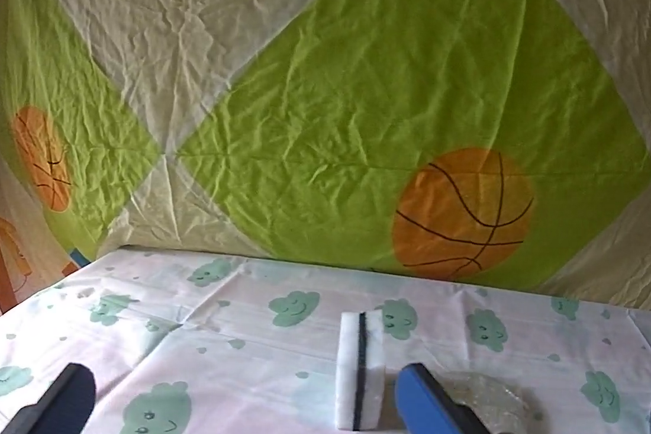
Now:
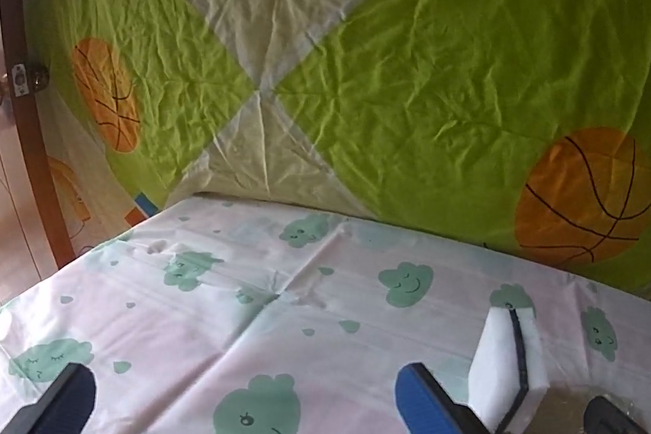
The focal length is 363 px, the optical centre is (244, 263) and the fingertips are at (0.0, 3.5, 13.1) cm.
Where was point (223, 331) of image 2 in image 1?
[134, 353]
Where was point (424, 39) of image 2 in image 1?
[295, 98]
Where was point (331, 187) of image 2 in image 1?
[230, 233]
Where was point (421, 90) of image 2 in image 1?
[295, 143]
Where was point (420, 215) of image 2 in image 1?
[308, 250]
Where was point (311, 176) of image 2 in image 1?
[212, 225]
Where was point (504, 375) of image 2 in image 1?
[343, 362]
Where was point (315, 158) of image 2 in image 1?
[214, 210]
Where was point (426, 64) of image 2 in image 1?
[298, 120]
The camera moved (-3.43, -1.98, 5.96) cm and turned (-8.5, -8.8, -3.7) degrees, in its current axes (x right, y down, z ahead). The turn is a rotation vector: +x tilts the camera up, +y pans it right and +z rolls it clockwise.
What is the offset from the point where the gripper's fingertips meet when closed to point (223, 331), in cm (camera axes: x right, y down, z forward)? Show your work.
In image 1: (134, 353)
Lens distortion: too large to triangulate
Depth: about 24.4 cm
Right of the camera = (x - centre x) * depth / focal length = (223 - 244) * 24.4 / 363 = -1.4 cm
Down from the camera = (y - centre y) * depth / focal length = (331 - 263) * 24.4 / 363 = 4.6 cm
From the fingertips = (right, down, depth) - fingertips = (-1.4, 4.6, 24.4) - (0.0, 3.5, 13.1) = (-1.4, 1.1, 11.3) cm
Between the fingers? no
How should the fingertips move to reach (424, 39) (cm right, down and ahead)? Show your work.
In image 1: (295, 98)
Lens distortion: too large to triangulate
Depth: about 21.3 cm
Right of the camera: about 13.8 cm
Down from the camera: about -17.1 cm
From the fingertips = (right, down, depth) - fingertips = (13.8, -17.1, 21.3) - (0.0, 3.5, 13.1) = (13.8, -20.6, 8.2) cm
Between the fingers? no
